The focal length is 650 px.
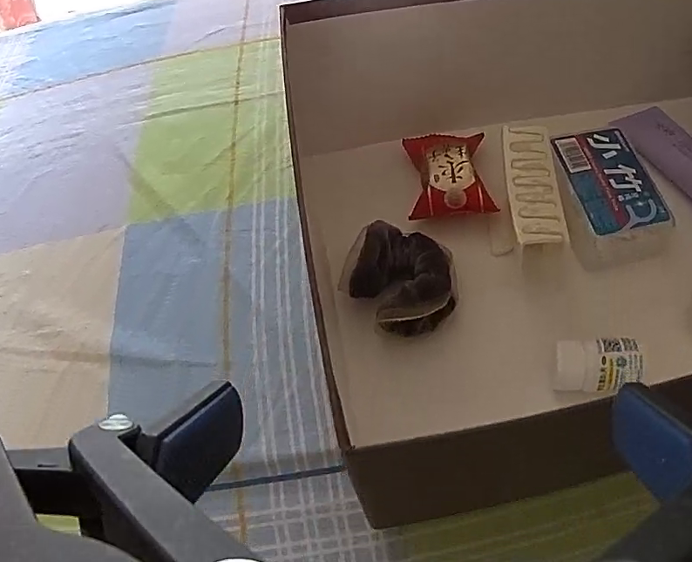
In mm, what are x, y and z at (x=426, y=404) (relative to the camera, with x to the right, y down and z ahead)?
(39, 62, 319)

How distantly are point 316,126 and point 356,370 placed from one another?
0.158 meters

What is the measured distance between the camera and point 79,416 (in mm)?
336

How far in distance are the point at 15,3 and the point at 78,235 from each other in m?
1.186

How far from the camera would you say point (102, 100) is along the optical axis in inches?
18.86

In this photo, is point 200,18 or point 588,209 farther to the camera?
point 200,18

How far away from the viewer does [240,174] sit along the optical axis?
0.420 metres

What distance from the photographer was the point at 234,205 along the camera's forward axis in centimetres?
40.6

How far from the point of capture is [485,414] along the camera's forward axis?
1.026ft

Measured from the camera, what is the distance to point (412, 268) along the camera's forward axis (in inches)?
12.88

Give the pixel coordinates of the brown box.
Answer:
[616,455]

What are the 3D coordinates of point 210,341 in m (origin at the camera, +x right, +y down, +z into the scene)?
(-0.076, 0.034, 0.355)

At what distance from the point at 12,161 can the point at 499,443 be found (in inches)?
16.58

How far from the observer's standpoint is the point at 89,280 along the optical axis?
15.15 inches

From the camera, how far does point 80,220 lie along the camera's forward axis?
0.412m

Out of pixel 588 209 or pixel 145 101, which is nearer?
pixel 588 209

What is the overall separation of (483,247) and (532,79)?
0.118m

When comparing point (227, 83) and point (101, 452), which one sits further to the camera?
point (227, 83)
